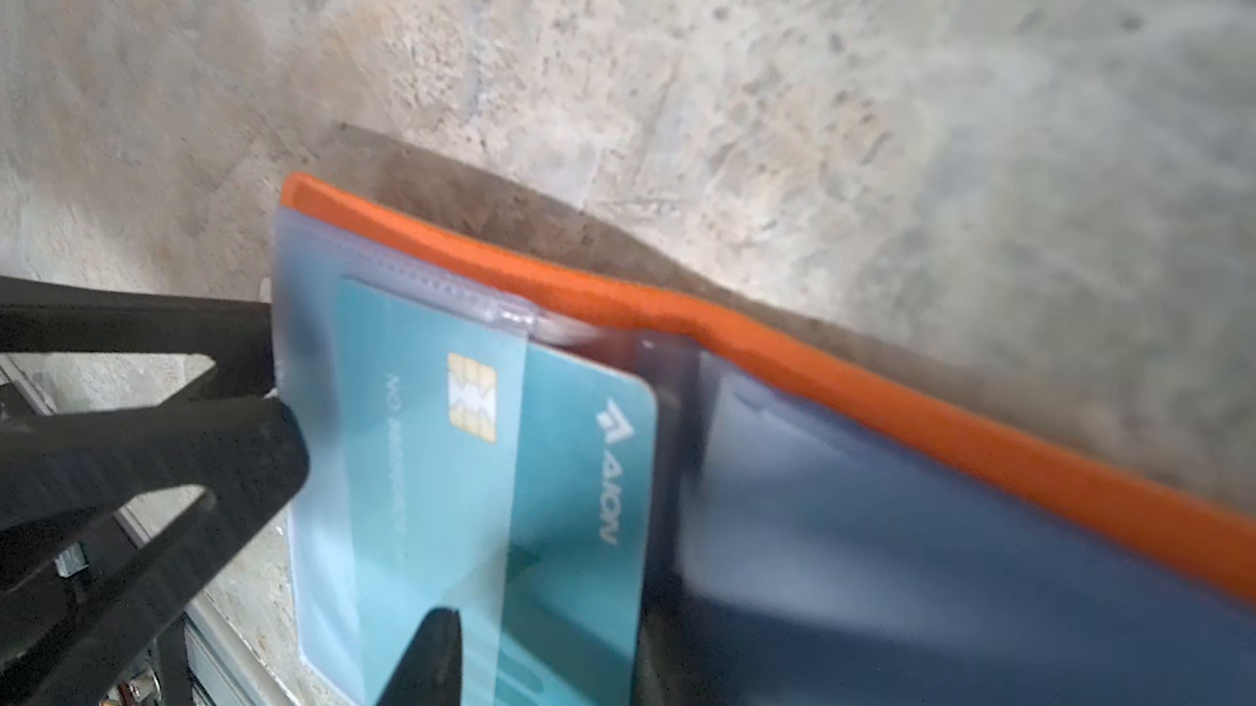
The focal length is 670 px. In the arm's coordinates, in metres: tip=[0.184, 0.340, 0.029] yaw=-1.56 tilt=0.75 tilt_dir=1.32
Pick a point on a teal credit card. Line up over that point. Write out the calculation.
Teal credit card: pixel (545, 498)
Where the gripper would land: (536, 640)
Error right in the picture ≈ 0.000 m
Error up in the picture ≈ 0.021 m
Picture right, in the arm's axes = (cos(yaw), sin(yaw)) = (cos(-1.56), sin(-1.56)) = (0.011, -1.000)
Picture up, in the arm's axes = (-sin(yaw), cos(yaw)) = (1.000, 0.011)
Move = error right × picture right + error up × picture up = 0.000 × (0.011, -1.000) + 0.021 × (1.000, 0.011) = (0.021, 0.000) m
Goal = tip + move = (0.184, 0.340) + (0.021, 0.000) = (0.205, 0.340) m
Distance to move = √(0.021² + 0.000²) = 0.021 m
Already lined up (within 0.02 m)? 0.021 ≥ 0.02, so no
